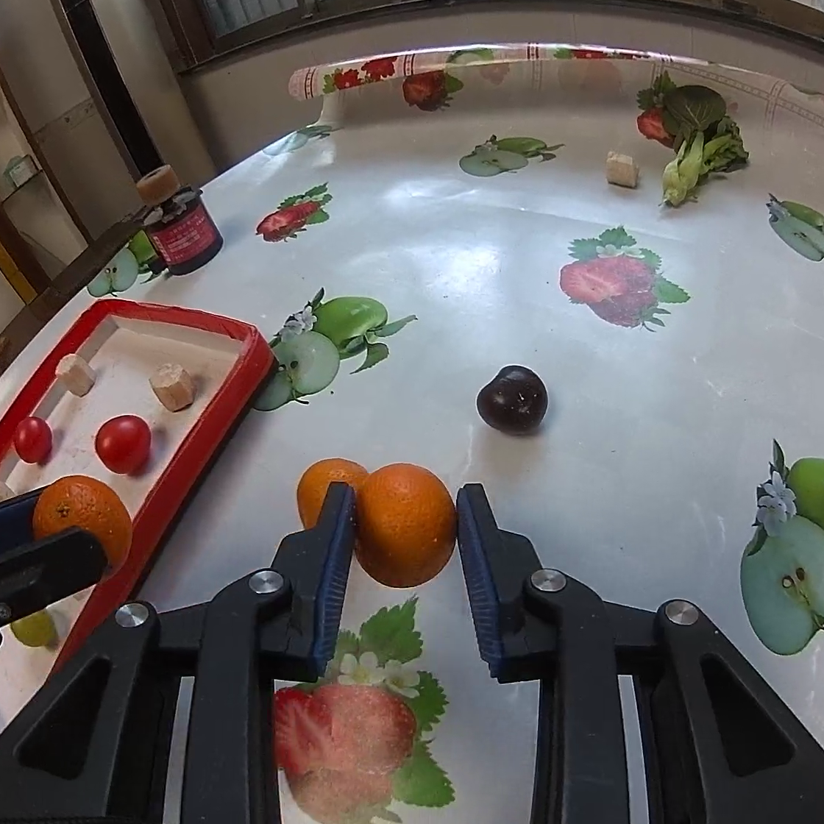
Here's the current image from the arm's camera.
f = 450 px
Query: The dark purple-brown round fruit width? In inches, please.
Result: 1.1
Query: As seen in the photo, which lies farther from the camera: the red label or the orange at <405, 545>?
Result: red label
